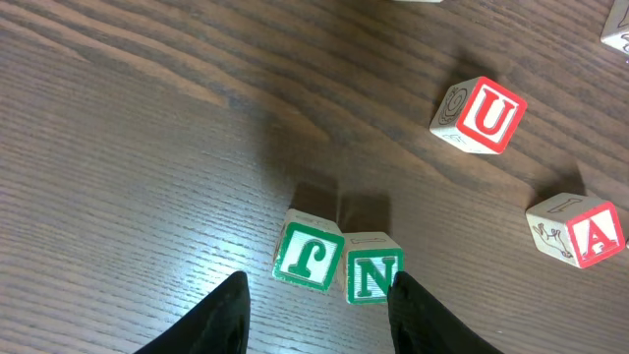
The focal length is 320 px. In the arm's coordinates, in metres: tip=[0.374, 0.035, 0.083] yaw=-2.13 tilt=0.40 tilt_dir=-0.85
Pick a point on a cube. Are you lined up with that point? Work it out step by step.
Cube: pixel (311, 242)
Where the gripper would land: (299, 237)
Gap right in the picture ~ 0.005 m
Gap up in the picture ~ -0.003 m
Picture right, in the arm's axes = (cos(yaw), sin(yaw)) = (cos(-2.13), sin(-2.13)) = (-0.531, -0.848)
Picture up, in the arm's axes = (-sin(yaw), cos(yaw)) = (0.848, -0.531)
Move = gap right * picture right + gap up * picture up = 0.005 * (-0.531, -0.848) + (-0.003) * (0.848, -0.531) = (-0.005, -0.003) m
Goal = tip + move = (0.374, 0.035) + (-0.005, -0.003) = (0.369, 0.032) m
Distance to move = sqrt((-0.005)**2 + (-0.003)**2) = 0.006 m
Lined up (within 0.02 m)? 0.006 < 0.02, so yes
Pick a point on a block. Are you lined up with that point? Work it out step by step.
Block: pixel (482, 111)
Where the gripper would land: (299, 237)
Gap right in the picture ~ 0.092 m
Gap up in the picture ~ 0.062 m
Picture right, in the arm's axes = (cos(yaw), sin(yaw)) = (cos(-2.13), sin(-2.13)) = (-0.531, -0.848)
Picture up, in the arm's axes = (-sin(yaw), cos(yaw)) = (0.848, -0.531)
Move = gap right * picture right + gap up * picture up = 0.092 * (-0.531, -0.848) + 0.062 * (0.848, -0.531) = (0.004, -0.111) m
Goal = tip + move = (0.374, 0.035) + (0.004, -0.111) = (0.378, -0.076) m
Distance to move = sqrt(0.004**2 + (-0.111)**2) = 0.111 m
Lined up (within 0.02 m)? 0.111 >= 0.02, so no
